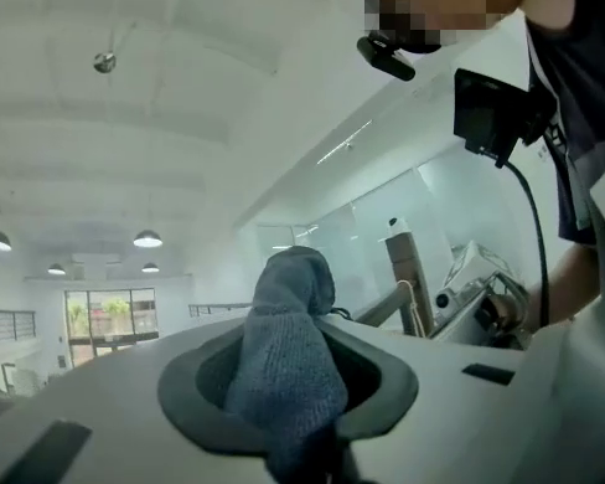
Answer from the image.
Give the pixel coordinates of the white ceiling.
(133,121)

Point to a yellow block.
Yellow block not visible.

